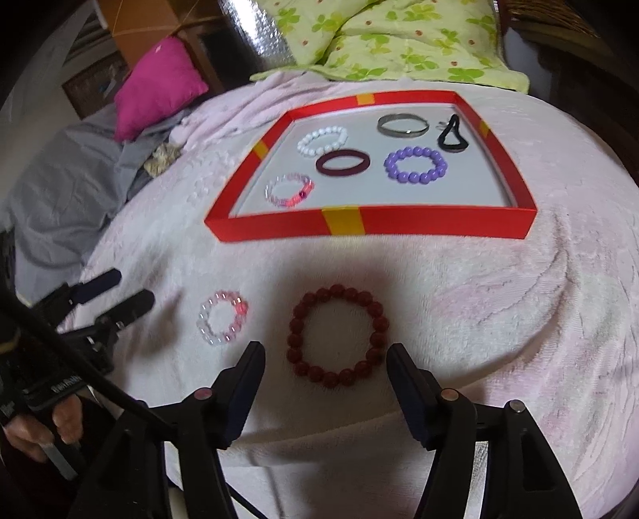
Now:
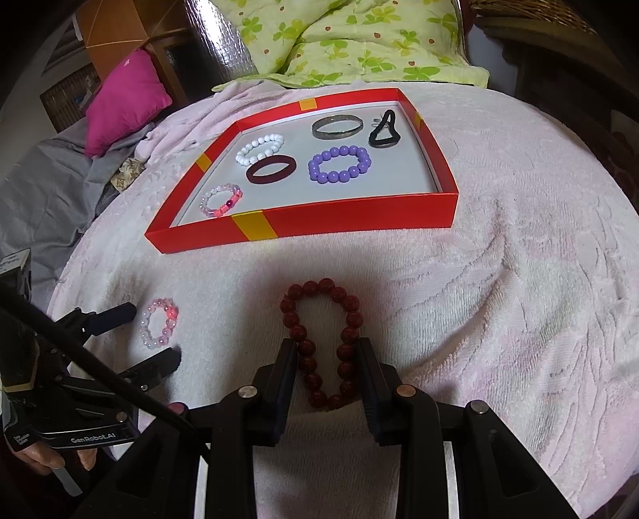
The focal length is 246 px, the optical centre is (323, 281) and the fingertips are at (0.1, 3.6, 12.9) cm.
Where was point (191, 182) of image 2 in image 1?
[248, 169]
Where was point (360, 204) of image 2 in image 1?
[454, 211]
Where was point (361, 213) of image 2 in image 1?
[454, 219]
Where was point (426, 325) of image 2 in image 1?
[511, 329]
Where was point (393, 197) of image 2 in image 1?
[485, 208]
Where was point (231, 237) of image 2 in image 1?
[310, 231]
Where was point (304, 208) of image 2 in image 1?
[400, 208]
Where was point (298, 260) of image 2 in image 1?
[391, 259]
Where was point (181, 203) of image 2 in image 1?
[240, 190]
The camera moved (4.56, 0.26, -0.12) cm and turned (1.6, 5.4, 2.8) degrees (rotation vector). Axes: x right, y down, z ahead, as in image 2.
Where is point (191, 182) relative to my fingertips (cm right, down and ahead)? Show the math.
In image 1: (248, 169)
Lens distortion: too large to triangulate
Depth by eye ~ 24.9 cm
Right of the camera ~ -16.2 cm
Down from the camera ~ -12.0 cm
Offset = (right, down, depth) - fingertips = (-16.2, -12.0, 24.9) - (0.1, 3.6, 12.9) = (-16.3, -15.6, 12.0) cm
Would the fingertips close on that exact spot? no
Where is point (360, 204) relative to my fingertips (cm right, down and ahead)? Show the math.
In image 1: (454, 211)
Lens distortion: too large to triangulate
Depth by eye ~ 14.1 cm
Right of the camera ~ 2.2 cm
Down from the camera ~ -4.6 cm
Offset = (right, down, depth) - fingertips = (2.2, -4.6, 14.1) - (0.1, 3.6, 12.9) = (2.1, -8.2, 1.2) cm
Would the fingertips close on that exact spot? no
